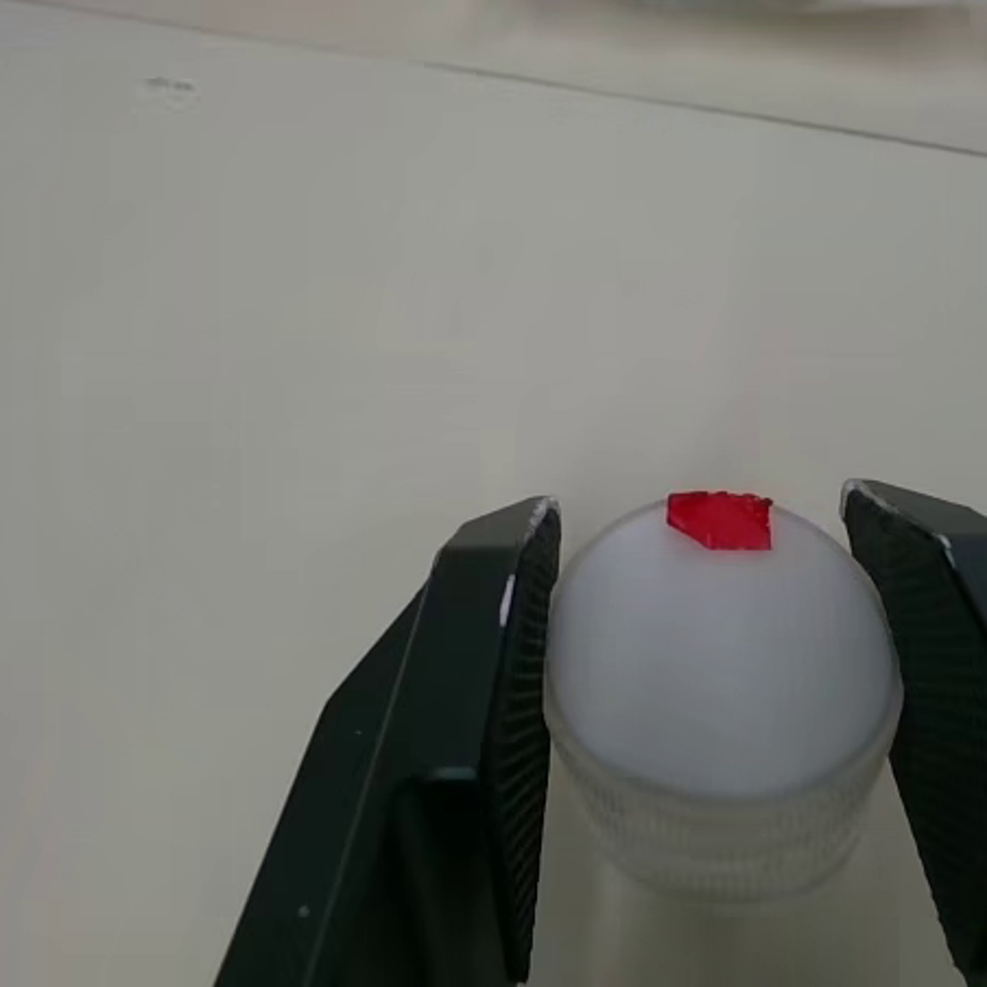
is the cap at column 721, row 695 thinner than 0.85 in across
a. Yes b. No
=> b.
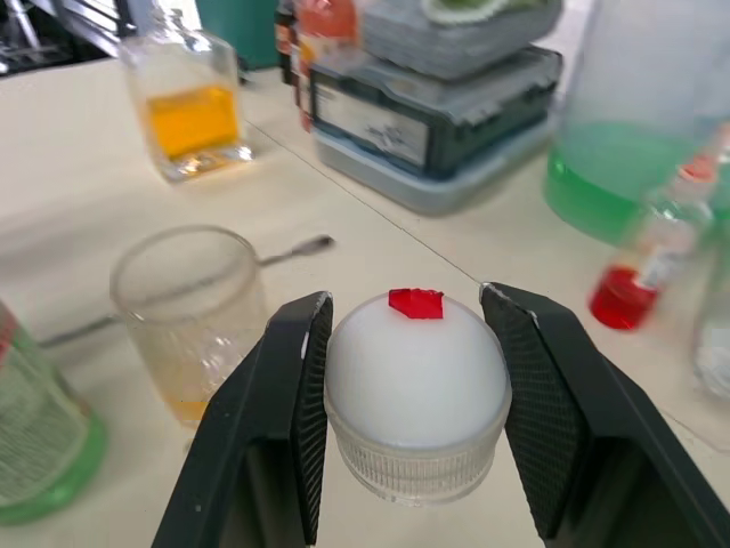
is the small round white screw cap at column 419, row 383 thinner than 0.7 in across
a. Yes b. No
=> b.
